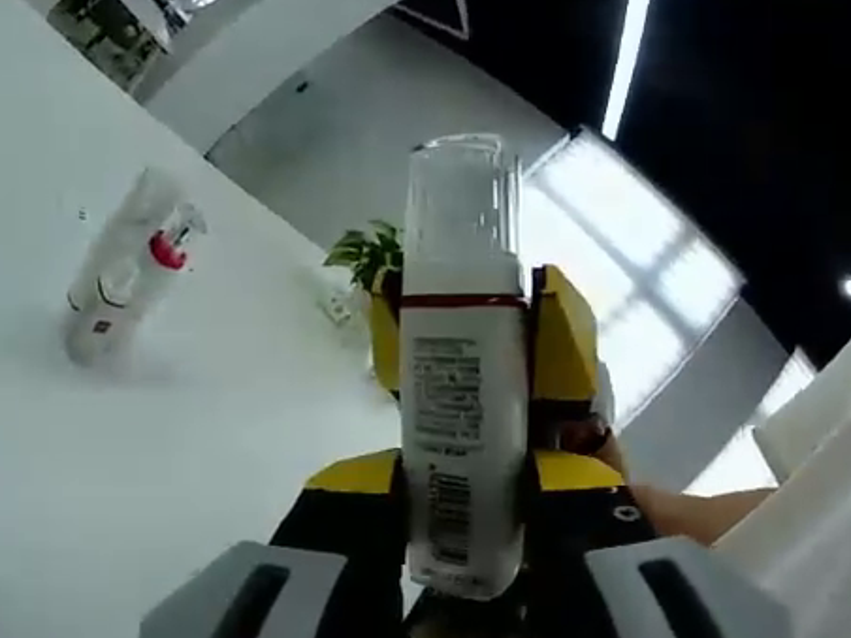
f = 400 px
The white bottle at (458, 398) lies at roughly 90 mm from the camera.
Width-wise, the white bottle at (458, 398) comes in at 31 mm.
